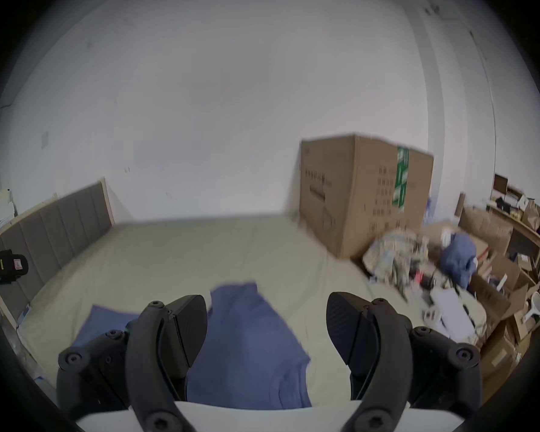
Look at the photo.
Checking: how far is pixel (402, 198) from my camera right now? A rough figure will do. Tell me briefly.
Close to 608 mm.
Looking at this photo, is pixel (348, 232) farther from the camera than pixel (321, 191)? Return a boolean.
false
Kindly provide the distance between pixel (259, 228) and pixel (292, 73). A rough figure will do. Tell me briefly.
Roughly 1006 mm.
